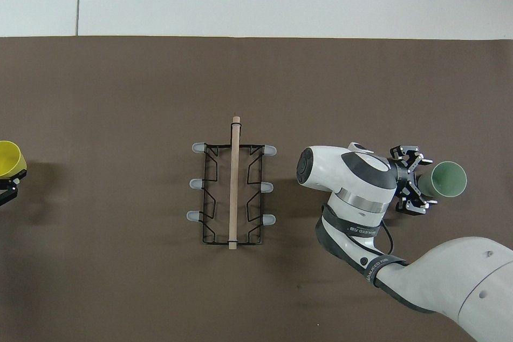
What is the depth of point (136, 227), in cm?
85.0
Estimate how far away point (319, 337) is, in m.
0.818
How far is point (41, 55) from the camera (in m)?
0.892
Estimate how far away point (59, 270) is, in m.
0.835
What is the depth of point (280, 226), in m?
0.850
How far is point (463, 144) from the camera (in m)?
0.877
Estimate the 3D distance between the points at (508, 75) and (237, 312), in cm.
85.4
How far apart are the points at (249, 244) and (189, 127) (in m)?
0.310
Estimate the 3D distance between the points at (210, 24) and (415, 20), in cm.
50.6
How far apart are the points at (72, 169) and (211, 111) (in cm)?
35.0
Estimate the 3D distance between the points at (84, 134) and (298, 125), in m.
0.508
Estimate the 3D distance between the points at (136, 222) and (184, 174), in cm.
15.7
